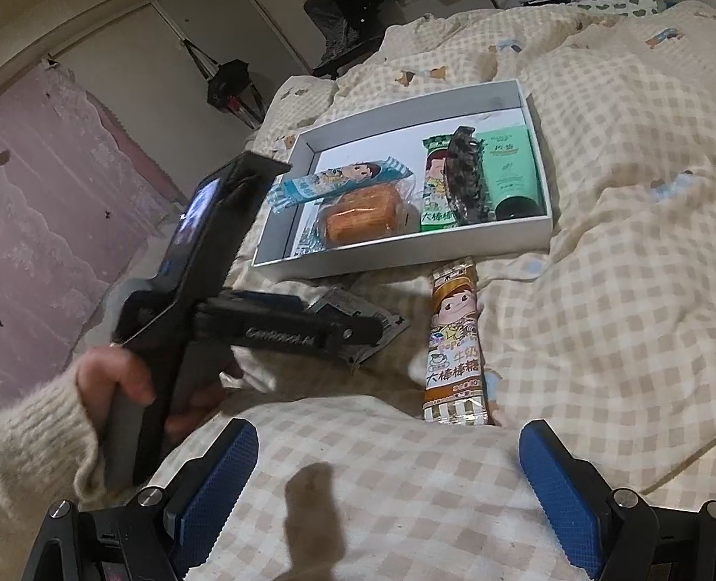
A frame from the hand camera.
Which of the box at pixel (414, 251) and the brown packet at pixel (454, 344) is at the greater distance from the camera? the box
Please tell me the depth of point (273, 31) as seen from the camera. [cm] 218.5 cm
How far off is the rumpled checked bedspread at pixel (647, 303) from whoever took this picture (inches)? 5.1 in
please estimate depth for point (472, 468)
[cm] 10.7 cm
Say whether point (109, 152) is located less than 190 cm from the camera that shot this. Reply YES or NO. YES
